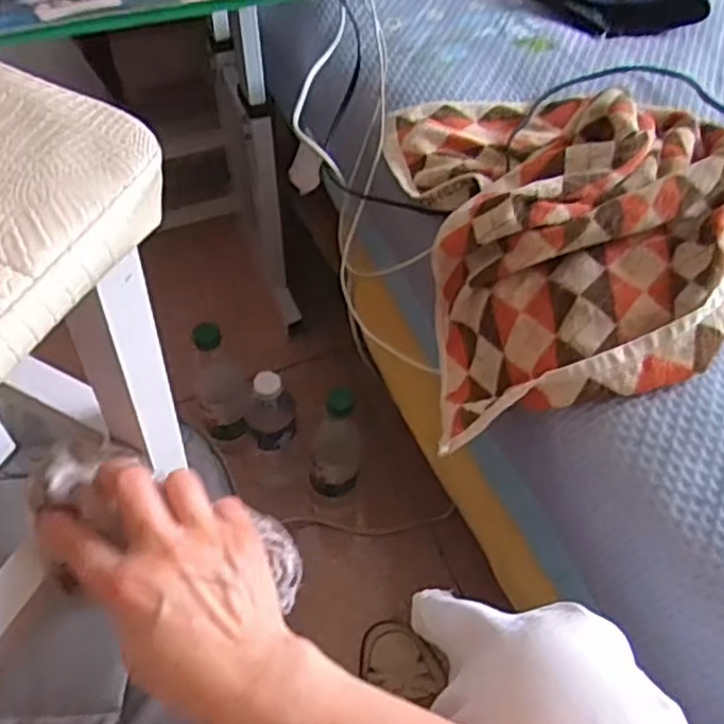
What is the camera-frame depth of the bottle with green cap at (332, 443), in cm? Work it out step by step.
Edge pixels: (343, 387), (332, 498)
Real size parallel to the image plane ≈ 14.0 cm
Apparent size = √((343 − 332)² + (498 − 387)²) = 112 px
Focal length ≈ 730 px
Depth = focal length × real size / apparent size = 730 × 14.0 / 112 = 91.2 cm
